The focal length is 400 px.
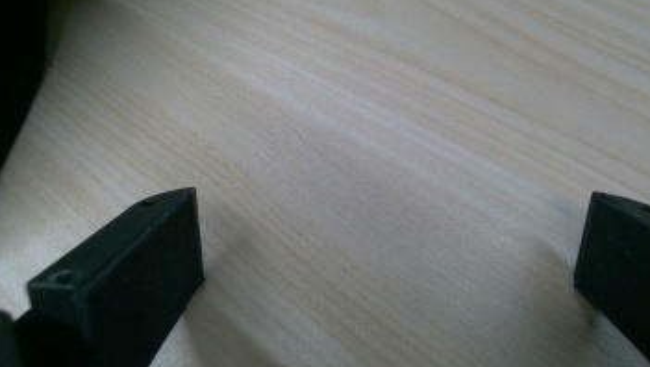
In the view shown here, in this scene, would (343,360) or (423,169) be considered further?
(423,169)

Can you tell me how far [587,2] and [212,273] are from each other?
0.155 m

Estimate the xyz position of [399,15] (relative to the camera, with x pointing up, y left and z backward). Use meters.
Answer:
(0.059, -0.026, -0.138)

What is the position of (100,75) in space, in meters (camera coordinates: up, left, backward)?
(0.035, 0.072, -0.132)

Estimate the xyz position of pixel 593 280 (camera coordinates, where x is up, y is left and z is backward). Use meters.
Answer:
(-0.020, -0.056, -0.080)

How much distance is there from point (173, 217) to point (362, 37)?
91 millimetres

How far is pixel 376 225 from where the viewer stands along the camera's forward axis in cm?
10.5

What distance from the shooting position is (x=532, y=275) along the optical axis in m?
0.098

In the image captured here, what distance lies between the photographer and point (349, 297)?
9.8 cm

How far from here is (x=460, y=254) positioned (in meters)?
0.101

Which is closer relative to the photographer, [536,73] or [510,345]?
[510,345]

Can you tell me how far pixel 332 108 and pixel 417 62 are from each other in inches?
1.31

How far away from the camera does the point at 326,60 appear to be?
13.1cm

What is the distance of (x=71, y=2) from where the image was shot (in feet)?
0.484

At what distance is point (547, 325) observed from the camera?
9.3cm

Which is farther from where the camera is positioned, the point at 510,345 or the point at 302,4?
the point at 302,4

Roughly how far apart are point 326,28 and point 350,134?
4.4 cm

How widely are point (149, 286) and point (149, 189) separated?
5.2cm

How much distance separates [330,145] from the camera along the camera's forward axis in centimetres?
11.7

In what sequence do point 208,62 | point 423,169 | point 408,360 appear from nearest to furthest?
point 408,360, point 423,169, point 208,62

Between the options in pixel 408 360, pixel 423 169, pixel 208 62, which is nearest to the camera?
pixel 408 360

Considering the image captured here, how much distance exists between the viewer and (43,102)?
0.128 metres

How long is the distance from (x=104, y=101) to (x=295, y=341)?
0.093 m
